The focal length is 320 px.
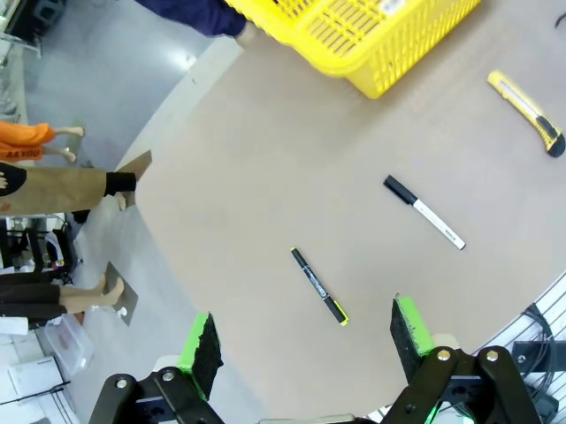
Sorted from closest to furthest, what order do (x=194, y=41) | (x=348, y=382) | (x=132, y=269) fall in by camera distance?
(x=348, y=382) → (x=194, y=41) → (x=132, y=269)

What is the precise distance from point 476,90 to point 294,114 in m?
0.271

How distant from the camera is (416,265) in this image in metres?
0.397

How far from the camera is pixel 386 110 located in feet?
1.351

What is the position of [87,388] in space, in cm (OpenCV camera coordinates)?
(-179.1, 159.4, 226.8)

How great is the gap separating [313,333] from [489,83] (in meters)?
0.441

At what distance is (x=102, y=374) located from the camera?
211.8 cm

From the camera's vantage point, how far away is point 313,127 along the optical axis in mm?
458

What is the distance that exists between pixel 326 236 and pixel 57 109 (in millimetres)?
3219

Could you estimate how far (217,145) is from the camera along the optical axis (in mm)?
533

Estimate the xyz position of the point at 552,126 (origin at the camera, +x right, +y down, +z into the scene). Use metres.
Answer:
(0.355, -0.116, 0.300)

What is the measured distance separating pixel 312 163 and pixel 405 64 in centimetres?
19.2

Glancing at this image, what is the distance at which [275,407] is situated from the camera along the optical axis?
0.484 meters

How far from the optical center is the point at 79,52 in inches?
93.32

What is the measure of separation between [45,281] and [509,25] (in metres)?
2.132

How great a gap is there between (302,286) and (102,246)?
2038 mm

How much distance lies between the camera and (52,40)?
2.774 m

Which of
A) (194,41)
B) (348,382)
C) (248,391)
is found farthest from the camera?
(194,41)

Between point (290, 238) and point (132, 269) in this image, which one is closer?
point (290, 238)

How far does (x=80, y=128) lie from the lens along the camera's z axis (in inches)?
87.20

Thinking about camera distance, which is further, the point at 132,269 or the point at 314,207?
the point at 132,269

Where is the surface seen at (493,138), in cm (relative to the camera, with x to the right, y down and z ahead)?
(27.8, -10.2, 35.0)

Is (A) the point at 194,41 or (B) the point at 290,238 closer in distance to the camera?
(B) the point at 290,238
